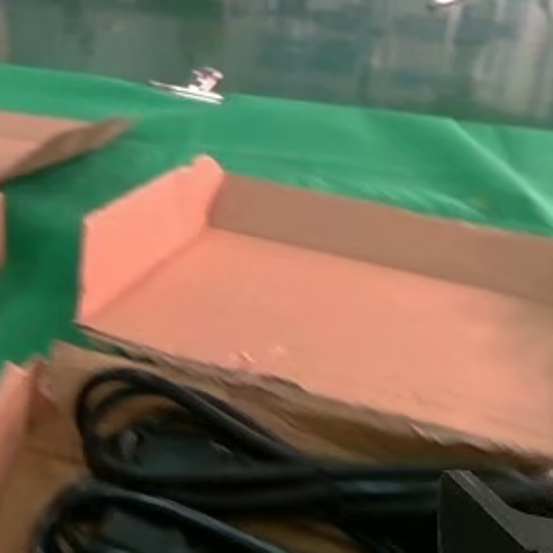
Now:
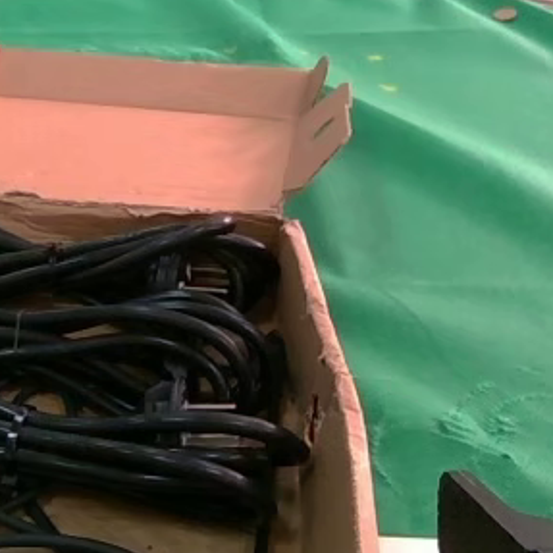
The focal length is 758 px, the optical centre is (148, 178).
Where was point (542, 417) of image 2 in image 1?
out of view
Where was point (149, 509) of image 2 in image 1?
out of view
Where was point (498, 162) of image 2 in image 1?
out of view
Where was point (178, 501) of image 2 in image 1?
out of view
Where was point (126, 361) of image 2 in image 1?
out of view
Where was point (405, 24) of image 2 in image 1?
out of view
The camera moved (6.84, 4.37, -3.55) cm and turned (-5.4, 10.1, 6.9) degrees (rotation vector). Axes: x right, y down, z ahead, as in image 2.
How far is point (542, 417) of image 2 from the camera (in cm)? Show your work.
Match in image 1: out of view, so can't triangulate
Depth by eye ≈ 29.6 cm
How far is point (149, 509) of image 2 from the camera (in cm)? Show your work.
Match in image 1: out of view, so can't triangulate
Depth by eye ≈ 26.5 cm
